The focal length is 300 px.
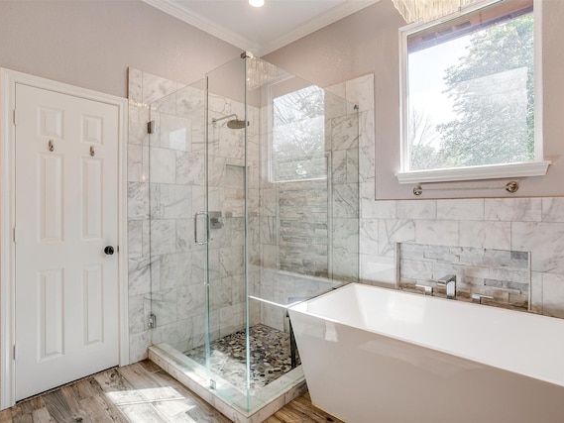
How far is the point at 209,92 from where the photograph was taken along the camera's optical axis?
94.9 inches

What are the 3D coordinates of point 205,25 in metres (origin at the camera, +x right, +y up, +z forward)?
(-0.76, 1.87, 3.04)

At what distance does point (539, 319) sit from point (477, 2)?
219 cm

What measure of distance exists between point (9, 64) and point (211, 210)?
158cm

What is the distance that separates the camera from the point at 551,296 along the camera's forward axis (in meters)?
1.81

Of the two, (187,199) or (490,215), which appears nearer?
(490,215)

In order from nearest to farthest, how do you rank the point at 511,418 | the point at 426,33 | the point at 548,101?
the point at 511,418 < the point at 548,101 < the point at 426,33

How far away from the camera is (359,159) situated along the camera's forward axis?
2.70 metres

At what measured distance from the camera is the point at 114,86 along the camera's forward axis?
2501 mm

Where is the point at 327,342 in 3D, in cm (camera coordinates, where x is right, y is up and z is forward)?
(27, -77, 175)

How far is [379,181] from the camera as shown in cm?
257

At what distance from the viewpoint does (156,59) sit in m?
2.74

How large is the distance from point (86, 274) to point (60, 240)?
0.32m

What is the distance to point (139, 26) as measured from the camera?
2.62 metres

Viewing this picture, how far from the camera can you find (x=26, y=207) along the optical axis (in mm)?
2095

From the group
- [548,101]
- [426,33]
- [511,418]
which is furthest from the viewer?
[426,33]

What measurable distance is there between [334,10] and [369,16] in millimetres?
379

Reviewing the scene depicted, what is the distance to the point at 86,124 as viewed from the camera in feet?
7.70

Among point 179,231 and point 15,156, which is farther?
point 179,231

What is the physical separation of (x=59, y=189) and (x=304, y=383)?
2257mm

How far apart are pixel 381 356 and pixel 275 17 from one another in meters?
3.10

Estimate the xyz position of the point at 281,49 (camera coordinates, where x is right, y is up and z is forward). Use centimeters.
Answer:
(-1, 186, 342)

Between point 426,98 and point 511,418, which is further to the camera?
point 426,98
